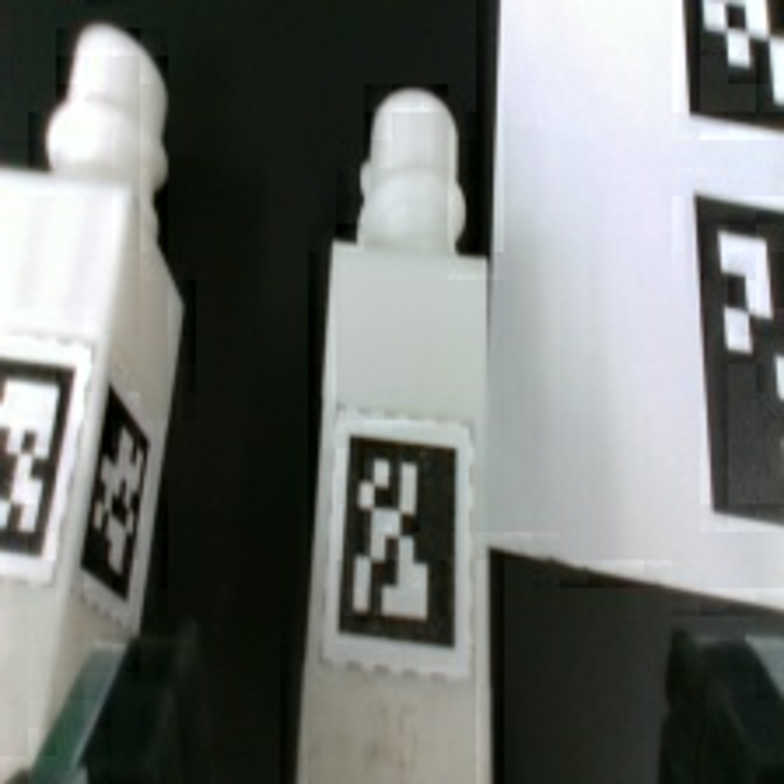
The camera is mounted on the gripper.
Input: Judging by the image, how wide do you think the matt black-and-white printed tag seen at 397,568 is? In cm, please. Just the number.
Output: 2.4
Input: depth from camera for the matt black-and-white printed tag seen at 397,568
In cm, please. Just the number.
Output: 9.4
